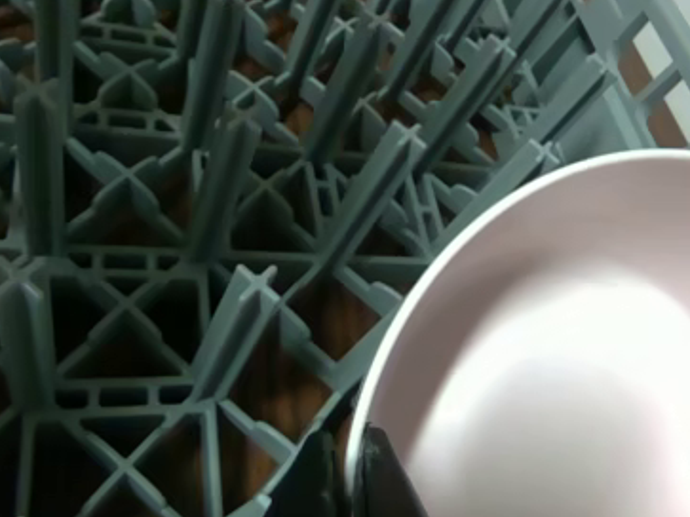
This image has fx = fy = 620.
* **the white bowl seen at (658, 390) horizontal side vs hand:** Right.
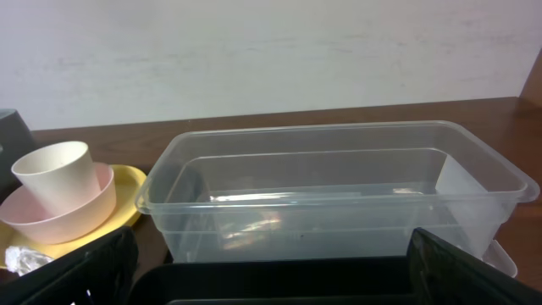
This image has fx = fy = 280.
* **the pale pink bowl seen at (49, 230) horizontal side vs hand:** Left.
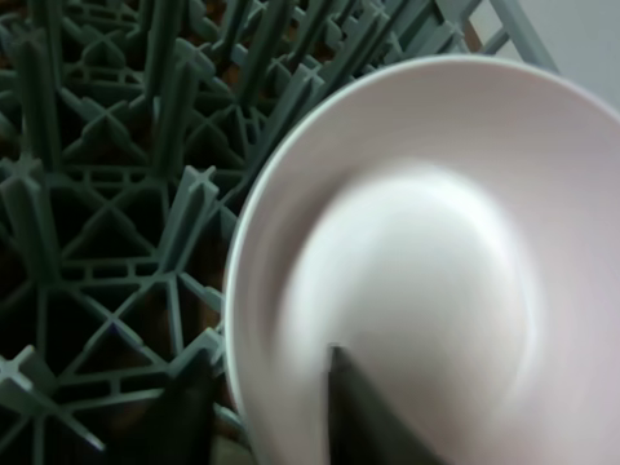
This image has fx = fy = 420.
* **the white bowl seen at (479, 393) horizontal side vs hand:** Right.
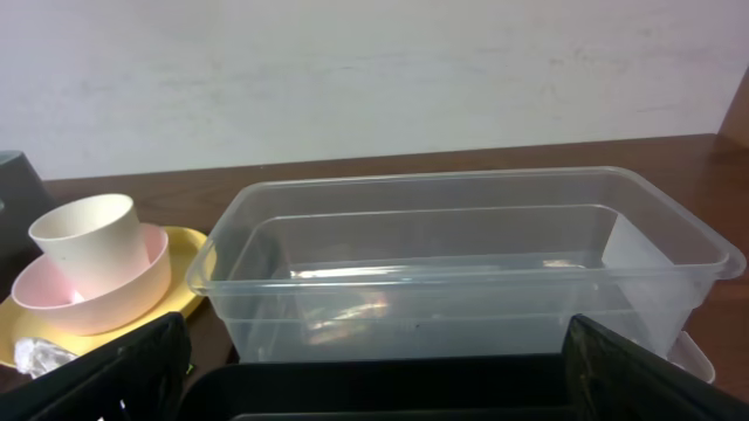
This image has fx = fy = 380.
* **the pale pink bowl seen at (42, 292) horizontal side vs hand:** Left.
